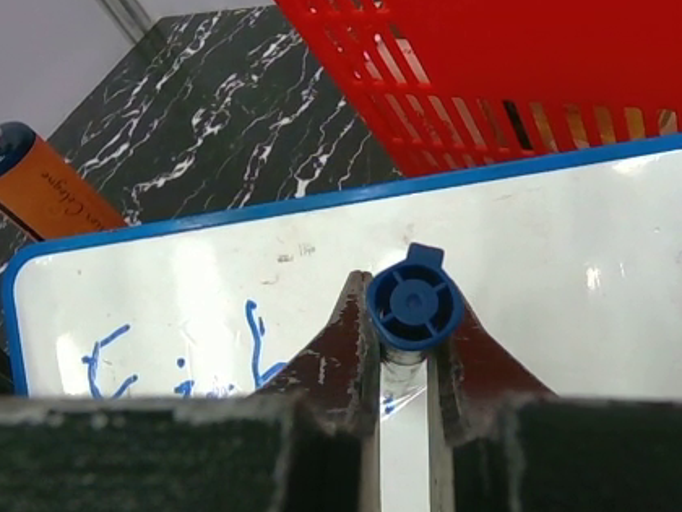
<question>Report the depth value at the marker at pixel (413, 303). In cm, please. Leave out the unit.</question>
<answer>9.9</answer>
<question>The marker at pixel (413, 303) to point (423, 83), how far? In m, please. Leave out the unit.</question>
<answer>0.255</answer>
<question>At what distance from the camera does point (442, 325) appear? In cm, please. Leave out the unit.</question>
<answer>9.9</answer>
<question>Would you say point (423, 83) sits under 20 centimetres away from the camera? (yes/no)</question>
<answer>no</answer>
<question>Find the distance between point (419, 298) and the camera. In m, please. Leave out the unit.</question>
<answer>0.099</answer>
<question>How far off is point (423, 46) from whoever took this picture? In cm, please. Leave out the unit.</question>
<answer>30.4</answer>
